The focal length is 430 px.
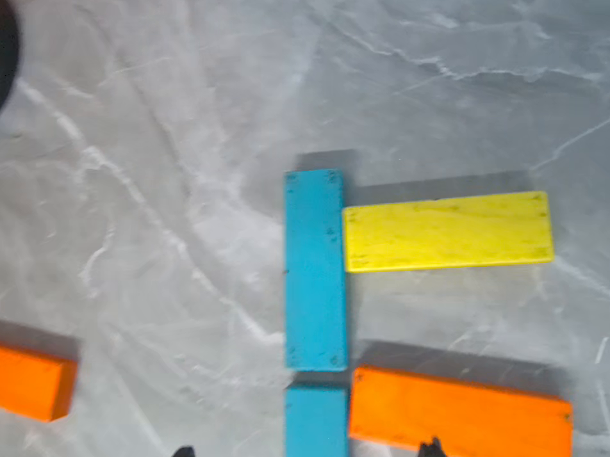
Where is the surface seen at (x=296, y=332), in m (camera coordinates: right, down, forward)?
(-0.004, 0.046, 0.205)

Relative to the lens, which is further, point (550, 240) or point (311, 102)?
point (311, 102)

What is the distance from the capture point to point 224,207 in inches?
9.45

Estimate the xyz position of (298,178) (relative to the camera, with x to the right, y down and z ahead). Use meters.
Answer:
(-0.003, -0.024, 0.216)

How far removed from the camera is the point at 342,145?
0.750ft

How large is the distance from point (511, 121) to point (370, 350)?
12.5 centimetres

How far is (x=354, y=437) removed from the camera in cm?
19.4

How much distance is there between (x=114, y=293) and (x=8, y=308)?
0.07 metres

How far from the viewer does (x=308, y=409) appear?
0.20m

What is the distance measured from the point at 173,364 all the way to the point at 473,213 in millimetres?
170

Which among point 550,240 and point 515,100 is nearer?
point 550,240

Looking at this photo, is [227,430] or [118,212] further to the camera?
[118,212]

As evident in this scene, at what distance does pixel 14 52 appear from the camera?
286 millimetres

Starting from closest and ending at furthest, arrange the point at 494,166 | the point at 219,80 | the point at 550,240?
1. the point at 550,240
2. the point at 494,166
3. the point at 219,80

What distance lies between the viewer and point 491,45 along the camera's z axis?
0.22m

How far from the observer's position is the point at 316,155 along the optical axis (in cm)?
23.1

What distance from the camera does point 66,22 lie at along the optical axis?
0.28 meters

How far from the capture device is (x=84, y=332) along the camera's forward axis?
250 mm

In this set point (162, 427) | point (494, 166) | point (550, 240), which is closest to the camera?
point (550, 240)

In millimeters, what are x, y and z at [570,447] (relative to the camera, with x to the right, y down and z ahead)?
(108, 83, 174)

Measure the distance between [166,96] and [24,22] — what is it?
0.13 meters

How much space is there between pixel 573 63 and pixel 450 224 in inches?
3.84

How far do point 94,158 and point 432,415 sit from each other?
231 millimetres
